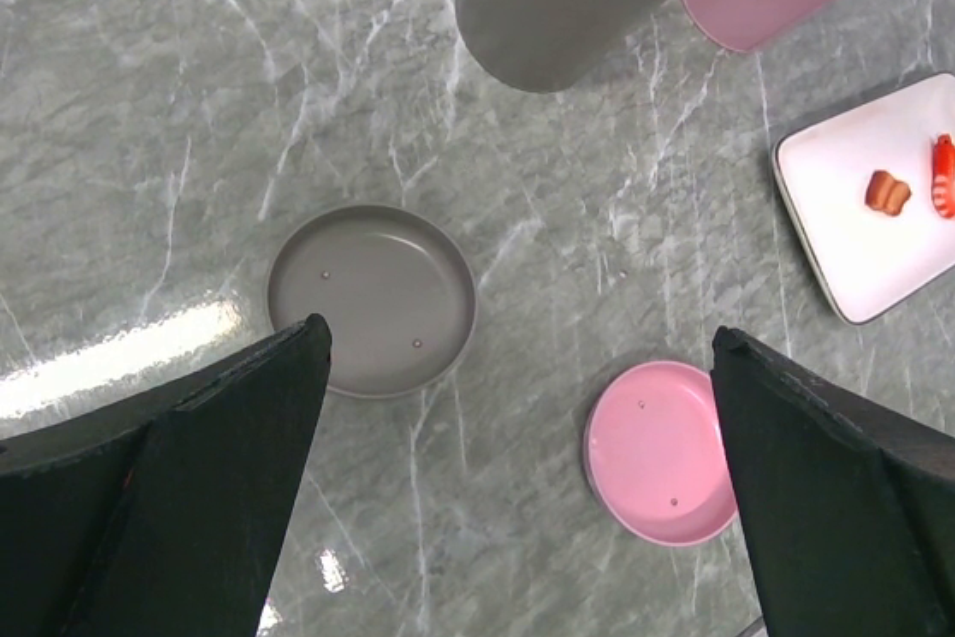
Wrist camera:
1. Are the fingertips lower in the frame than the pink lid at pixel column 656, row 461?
no
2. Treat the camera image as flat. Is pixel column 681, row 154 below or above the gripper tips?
above
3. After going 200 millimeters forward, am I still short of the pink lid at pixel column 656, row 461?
no
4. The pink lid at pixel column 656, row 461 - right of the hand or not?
yes
